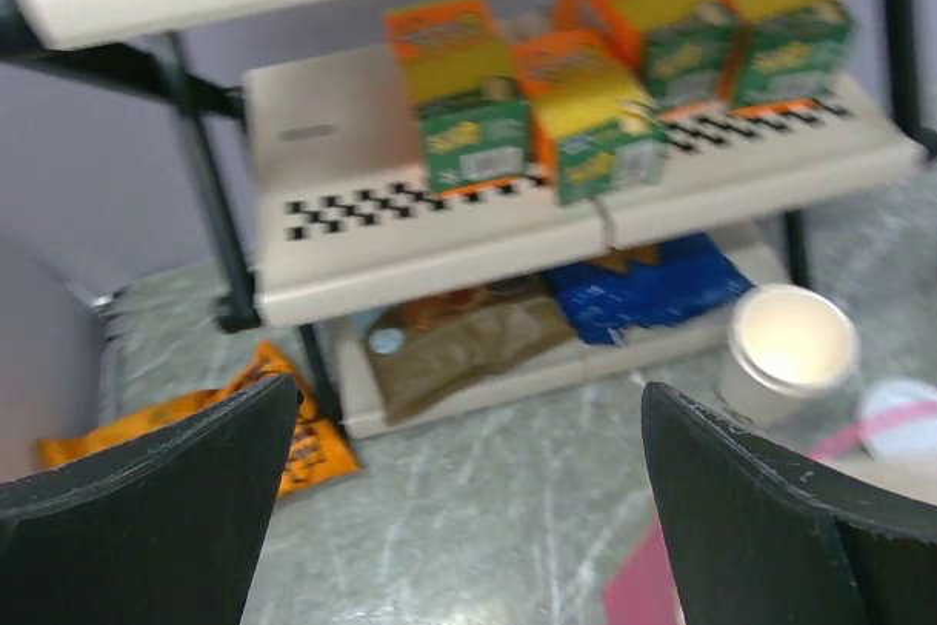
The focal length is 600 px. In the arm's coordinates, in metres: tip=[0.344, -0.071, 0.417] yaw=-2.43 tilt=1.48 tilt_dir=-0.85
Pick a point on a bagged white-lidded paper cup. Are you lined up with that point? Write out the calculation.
Bagged white-lidded paper cup: pixel (791, 339)
Going straight down, the gripper lands at: (509, 623)
Error right in the picture ~ 0.224 m
Error up in the picture ~ 0.183 m
Picture right, in the arm's axes = (cos(yaw), sin(yaw)) = (cos(-2.43), sin(-2.43)) = (-0.757, -0.653)
Picture up, in the arm's axes = (-sin(yaw), cos(yaw)) = (0.653, -0.757)
Move = error right * picture right + error up * picture up = 0.224 * (-0.757, -0.653) + 0.183 * (0.653, -0.757) = (-0.050, -0.285) m
Target = tip + move = (0.344, -0.071) + (-0.050, -0.285) = (0.294, -0.356) m
Length of the move = sqrt((-0.050)**2 + (-0.285)**2) = 0.289 m
Lined up (within 0.02 m)? 0.289 >= 0.02, so no
